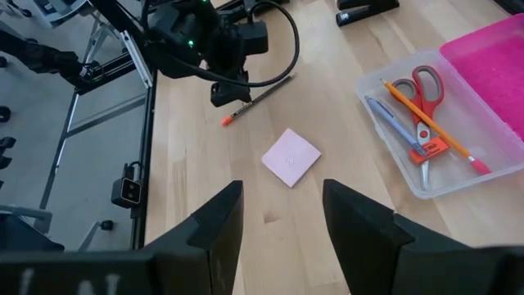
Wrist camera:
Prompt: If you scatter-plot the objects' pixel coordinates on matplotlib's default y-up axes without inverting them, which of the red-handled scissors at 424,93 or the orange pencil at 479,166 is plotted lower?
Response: the red-handled scissors

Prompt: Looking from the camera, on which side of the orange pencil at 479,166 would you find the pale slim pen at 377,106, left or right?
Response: left

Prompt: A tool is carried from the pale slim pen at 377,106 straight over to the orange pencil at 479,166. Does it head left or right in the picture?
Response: right

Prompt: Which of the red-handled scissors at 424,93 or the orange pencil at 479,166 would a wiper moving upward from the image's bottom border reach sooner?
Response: the orange pencil

